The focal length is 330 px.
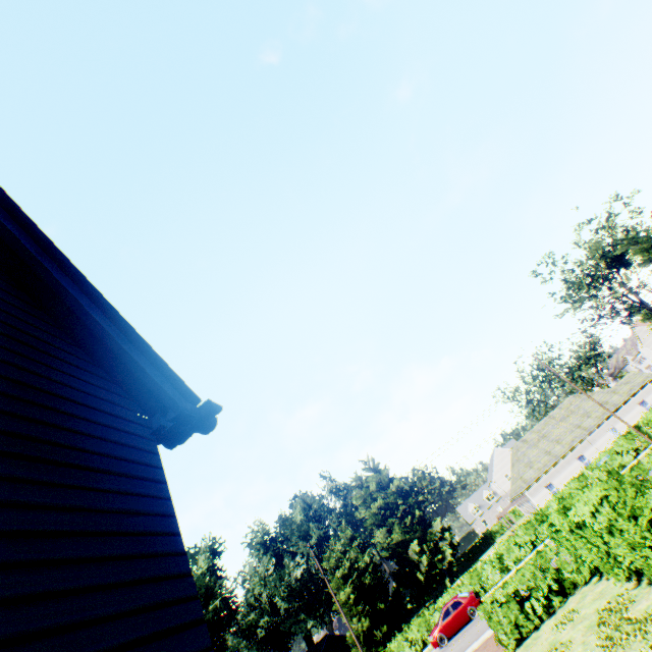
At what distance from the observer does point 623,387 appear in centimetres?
4081

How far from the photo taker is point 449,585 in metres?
55.0

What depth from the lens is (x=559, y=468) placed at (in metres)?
38.0

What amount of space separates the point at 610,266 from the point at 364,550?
57516 mm

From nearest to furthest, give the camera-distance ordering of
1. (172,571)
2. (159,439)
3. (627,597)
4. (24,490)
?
1. (24,490)
2. (172,571)
3. (159,439)
4. (627,597)

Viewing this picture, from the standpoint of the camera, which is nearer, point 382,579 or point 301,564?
point 382,579

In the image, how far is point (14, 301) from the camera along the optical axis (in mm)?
3039

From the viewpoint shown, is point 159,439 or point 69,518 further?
point 159,439

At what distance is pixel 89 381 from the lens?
10.4ft

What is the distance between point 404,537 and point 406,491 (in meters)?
7.84

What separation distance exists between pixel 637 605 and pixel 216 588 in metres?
42.6

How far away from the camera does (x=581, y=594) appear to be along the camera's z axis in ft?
46.6

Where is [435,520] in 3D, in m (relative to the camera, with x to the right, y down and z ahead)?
(20.56, 36.43, 61.19)

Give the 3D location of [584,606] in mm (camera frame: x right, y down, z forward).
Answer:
(10336, 11233, 13047)

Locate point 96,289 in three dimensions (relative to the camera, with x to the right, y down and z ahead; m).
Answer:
(-2.42, -0.38, 3.44)

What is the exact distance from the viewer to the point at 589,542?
13039 mm

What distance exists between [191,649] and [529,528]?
119ft

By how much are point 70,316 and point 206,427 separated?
72.6 inches

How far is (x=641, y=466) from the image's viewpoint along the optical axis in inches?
632

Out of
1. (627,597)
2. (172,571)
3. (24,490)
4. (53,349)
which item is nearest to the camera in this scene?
(24,490)

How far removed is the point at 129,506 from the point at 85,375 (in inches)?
54.4

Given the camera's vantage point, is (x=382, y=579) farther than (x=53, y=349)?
Yes

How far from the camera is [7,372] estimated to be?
96.3 inches
